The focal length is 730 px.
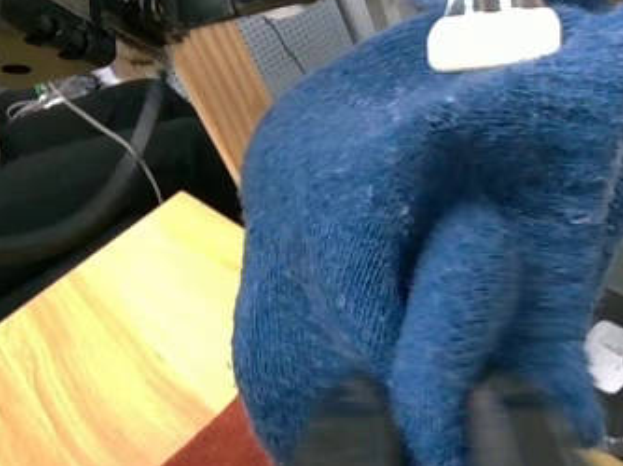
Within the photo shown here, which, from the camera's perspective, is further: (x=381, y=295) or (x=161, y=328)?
(x=161, y=328)

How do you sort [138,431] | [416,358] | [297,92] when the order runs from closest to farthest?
[416,358] < [297,92] < [138,431]

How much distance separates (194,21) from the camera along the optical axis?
0.18 meters

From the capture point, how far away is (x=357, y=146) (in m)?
0.10

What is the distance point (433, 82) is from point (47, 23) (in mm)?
82

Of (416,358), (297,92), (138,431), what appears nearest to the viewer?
(416,358)

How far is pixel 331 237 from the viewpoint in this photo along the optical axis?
0.10m

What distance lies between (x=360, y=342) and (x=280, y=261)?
0.02 metres

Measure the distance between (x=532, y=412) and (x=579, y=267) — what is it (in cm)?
3.2

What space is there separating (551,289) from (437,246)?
1.8 cm

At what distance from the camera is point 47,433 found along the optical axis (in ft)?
1.39

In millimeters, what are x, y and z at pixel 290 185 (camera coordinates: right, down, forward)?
(-3, -7, 114)

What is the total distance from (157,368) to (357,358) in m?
0.36

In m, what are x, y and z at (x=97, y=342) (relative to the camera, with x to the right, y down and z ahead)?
(-0.139, 0.072, 0.478)

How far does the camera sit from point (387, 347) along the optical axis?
0.10 m

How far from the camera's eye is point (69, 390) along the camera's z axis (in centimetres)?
44.9

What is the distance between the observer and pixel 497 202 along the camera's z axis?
0.10m

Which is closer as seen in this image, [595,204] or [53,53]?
[595,204]

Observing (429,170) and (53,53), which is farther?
(53,53)

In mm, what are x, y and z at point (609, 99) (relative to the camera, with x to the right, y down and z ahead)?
(40, -18, 97)

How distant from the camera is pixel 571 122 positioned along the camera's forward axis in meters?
0.10

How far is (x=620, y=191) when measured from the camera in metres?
0.11
